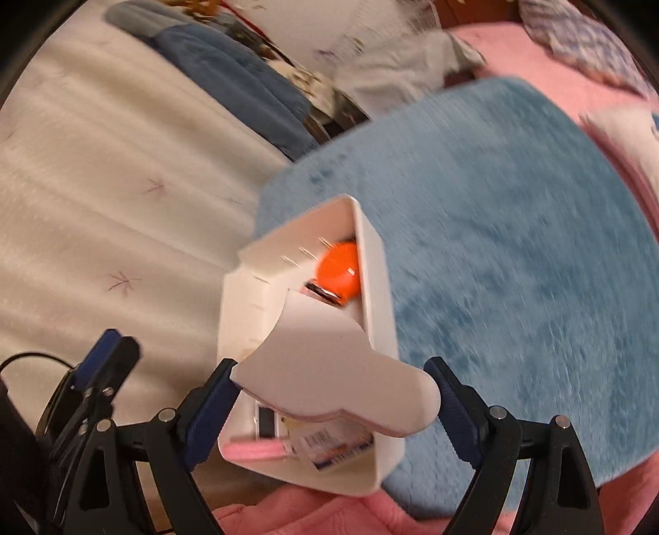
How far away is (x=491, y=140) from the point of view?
0.903 ft

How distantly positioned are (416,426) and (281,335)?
0.067 meters

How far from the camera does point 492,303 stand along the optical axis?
229mm

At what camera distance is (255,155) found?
55.5 centimetres

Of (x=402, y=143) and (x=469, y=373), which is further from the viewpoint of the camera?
(x=402, y=143)

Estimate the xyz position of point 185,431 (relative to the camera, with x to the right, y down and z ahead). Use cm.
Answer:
(-4.7, 4.5, 6.2)

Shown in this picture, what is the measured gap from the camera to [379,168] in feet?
1.257

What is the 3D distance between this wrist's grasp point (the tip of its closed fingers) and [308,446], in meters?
0.146

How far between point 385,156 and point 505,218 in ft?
0.758

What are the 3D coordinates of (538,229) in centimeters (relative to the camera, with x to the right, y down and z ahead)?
(23.5, -7.0, 21.4)

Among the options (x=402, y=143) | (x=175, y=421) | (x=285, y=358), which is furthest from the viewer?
(x=402, y=143)

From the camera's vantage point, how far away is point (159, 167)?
1.179 feet

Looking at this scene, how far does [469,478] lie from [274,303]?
14.93 inches

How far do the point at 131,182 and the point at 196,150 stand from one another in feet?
0.665

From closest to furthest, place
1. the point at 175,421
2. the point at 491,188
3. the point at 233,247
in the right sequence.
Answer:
the point at 175,421 → the point at 491,188 → the point at 233,247

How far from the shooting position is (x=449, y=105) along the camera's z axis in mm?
336

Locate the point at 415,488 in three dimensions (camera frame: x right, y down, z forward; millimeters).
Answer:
(90, 216, 205)

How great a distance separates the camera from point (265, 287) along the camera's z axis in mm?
443

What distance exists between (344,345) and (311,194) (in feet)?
1.370

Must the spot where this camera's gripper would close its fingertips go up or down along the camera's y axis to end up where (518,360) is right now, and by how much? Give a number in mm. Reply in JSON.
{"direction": "down", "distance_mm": 32}

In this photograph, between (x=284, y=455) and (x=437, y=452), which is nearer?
(x=437, y=452)

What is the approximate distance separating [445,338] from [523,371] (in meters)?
0.095

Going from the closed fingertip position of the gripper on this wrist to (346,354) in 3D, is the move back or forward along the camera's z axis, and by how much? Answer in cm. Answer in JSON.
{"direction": "back", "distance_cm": 2.8}

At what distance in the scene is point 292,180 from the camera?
20.45 inches

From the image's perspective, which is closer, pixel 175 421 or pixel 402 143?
pixel 175 421

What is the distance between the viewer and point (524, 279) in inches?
8.45

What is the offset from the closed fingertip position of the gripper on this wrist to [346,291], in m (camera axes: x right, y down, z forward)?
(0.015, -0.036, 0.169)
